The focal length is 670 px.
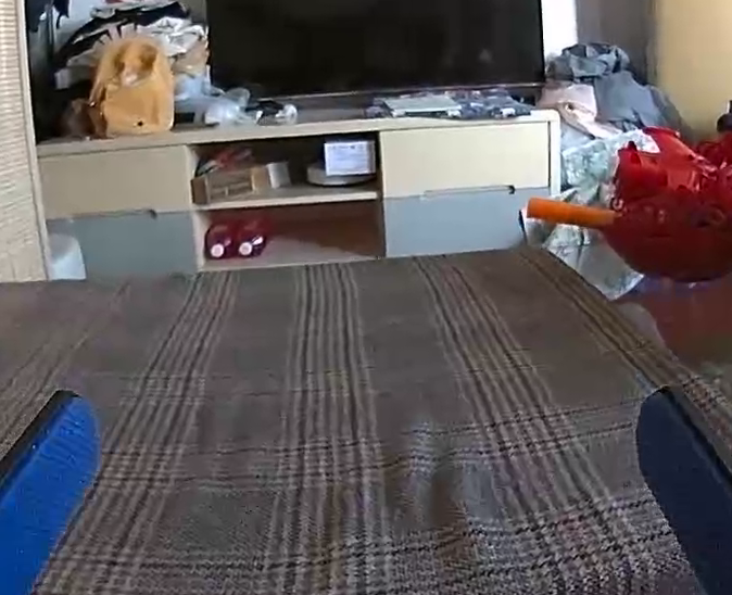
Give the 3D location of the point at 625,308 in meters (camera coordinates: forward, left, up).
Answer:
(0.567, -0.230, -0.014)

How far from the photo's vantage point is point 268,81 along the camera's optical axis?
6.456 ft

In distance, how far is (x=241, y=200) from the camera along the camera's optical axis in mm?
1763

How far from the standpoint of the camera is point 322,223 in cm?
187.8

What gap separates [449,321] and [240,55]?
1.626 meters

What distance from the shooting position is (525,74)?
2.019m

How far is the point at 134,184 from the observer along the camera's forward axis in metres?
1.683

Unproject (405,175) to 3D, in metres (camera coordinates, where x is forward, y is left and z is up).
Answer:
(1.708, -0.103, 0.315)

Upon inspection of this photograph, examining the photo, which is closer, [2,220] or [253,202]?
[2,220]

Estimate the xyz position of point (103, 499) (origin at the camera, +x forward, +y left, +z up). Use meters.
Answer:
(0.346, 0.146, -0.117)

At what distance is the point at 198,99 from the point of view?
6.051ft

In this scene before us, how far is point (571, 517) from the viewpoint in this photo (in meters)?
0.317

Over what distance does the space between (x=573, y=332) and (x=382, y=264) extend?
0.271 meters

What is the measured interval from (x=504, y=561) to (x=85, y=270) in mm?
1669

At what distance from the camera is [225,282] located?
0.711m

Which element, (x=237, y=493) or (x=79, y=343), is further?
(x=79, y=343)

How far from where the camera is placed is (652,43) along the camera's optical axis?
1.887 meters

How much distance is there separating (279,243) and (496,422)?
1526 mm

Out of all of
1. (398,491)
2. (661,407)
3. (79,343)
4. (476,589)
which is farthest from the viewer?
(79,343)

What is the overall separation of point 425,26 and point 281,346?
1678mm

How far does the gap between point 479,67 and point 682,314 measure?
1.599 m

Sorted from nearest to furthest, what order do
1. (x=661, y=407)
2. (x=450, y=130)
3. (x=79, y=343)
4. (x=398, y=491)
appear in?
(x=661, y=407) → (x=398, y=491) → (x=79, y=343) → (x=450, y=130)

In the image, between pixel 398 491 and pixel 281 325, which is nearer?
pixel 398 491
